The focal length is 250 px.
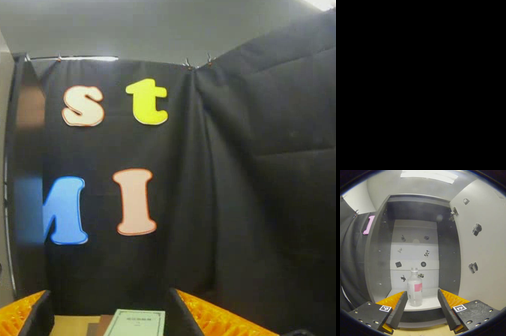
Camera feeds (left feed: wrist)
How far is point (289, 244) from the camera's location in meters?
0.631

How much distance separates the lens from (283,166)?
0.681 meters

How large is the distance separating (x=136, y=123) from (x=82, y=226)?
0.560 m

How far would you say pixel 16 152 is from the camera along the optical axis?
40.3cm

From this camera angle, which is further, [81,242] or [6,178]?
[81,242]

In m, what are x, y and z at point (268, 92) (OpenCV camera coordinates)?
(0.361, -0.299, 0.757)

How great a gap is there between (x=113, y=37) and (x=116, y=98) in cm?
48.3

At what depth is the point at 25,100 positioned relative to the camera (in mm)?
456

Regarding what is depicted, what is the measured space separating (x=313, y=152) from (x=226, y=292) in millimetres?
600

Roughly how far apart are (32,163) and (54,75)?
0.698m

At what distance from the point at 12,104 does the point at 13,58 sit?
13.1 centimetres

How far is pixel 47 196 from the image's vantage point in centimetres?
84.5

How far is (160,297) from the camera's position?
2.951 ft

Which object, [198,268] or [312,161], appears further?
[198,268]

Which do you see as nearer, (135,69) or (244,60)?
(244,60)

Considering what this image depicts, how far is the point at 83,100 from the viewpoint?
999 millimetres

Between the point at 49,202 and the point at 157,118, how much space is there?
63.6cm

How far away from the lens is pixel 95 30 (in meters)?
1.133

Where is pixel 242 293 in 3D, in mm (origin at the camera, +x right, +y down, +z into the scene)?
(286, 469, 700)

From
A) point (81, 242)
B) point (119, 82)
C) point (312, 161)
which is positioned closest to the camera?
point (312, 161)

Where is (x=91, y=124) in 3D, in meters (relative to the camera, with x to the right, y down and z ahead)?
(-0.321, -0.219, 0.993)

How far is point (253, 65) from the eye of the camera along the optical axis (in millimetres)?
829

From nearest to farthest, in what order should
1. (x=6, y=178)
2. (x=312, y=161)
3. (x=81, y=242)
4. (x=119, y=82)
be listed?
(x=6, y=178) → (x=312, y=161) → (x=81, y=242) → (x=119, y=82)
